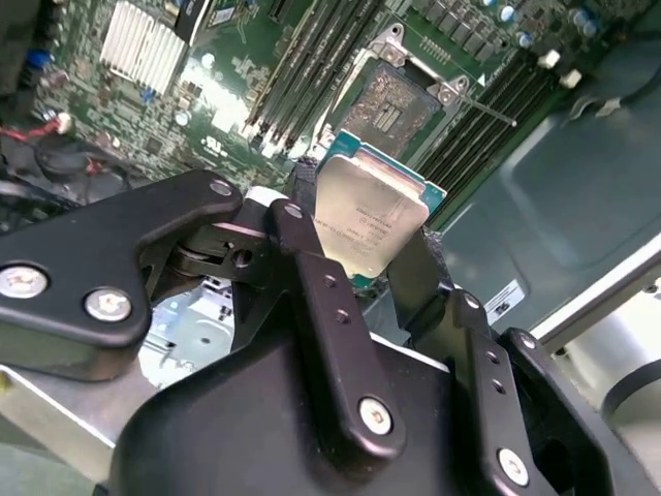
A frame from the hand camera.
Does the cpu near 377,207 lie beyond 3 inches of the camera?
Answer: Yes
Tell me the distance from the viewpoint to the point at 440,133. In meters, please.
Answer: Depth: 0.292 meters.
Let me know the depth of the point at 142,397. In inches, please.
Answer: That's 2.5 inches.
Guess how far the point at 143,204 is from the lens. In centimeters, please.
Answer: 8.5 centimeters.
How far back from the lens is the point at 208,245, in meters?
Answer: About 0.100 meters from the camera.
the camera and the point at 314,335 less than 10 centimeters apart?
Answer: Yes
